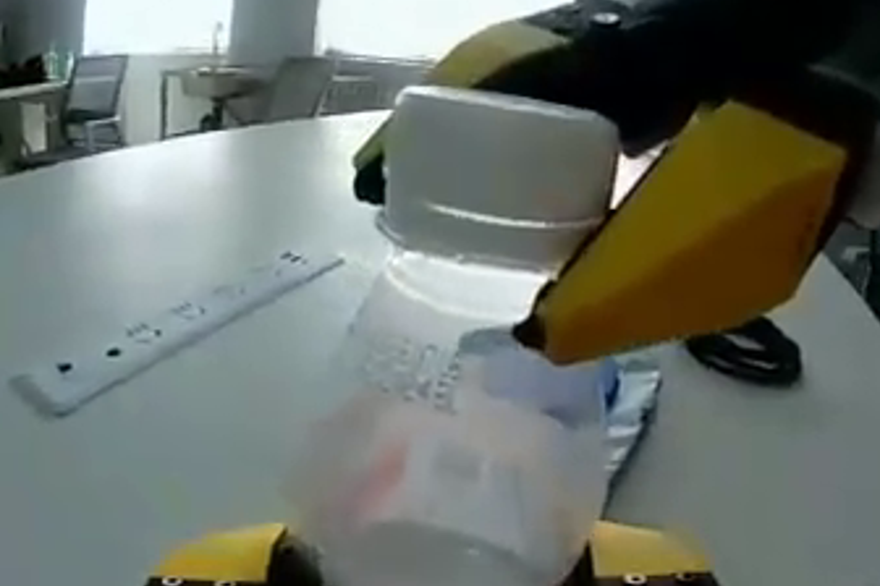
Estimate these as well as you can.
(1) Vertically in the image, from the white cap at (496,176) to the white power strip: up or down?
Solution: Down
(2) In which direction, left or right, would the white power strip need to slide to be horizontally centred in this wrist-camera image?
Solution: Right
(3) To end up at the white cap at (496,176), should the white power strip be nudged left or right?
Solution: Right
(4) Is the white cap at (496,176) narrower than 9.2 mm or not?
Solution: No
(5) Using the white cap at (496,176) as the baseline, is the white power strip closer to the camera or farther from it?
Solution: Farther
